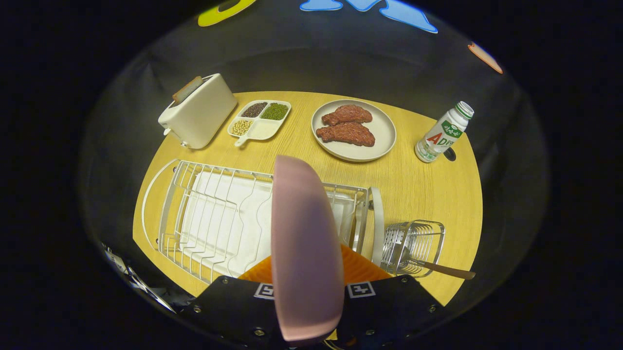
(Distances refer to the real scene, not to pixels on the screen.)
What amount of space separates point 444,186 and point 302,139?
369 millimetres

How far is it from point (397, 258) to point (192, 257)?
0.401m

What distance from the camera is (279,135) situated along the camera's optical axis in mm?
370

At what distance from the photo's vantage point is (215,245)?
254 millimetres

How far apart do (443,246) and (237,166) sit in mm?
515

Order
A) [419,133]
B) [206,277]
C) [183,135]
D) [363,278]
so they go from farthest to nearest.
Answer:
[419,133]
[183,135]
[206,277]
[363,278]

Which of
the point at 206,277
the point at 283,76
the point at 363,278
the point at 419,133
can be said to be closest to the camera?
the point at 363,278

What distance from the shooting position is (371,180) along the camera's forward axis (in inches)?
12.06

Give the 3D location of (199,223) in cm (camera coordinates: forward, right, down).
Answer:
(27.3, -25.9, 10.7)

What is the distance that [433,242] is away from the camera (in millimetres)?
243

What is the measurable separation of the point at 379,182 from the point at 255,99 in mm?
495

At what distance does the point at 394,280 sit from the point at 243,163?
36.5 centimetres

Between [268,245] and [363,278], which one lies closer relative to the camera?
[363,278]

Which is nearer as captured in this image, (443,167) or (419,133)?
(443,167)

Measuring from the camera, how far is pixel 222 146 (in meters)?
0.367

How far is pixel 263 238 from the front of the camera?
26.4 cm

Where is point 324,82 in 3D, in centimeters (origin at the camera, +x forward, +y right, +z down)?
(40.6, 2.6, -35.4)

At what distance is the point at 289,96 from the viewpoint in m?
0.445

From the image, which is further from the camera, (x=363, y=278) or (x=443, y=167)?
(x=443, y=167)

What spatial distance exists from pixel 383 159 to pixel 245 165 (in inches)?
12.15

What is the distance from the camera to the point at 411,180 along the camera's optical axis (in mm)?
302

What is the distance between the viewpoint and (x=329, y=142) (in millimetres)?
345

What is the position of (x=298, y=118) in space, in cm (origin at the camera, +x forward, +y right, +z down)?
(39.5, -4.6, -19.2)
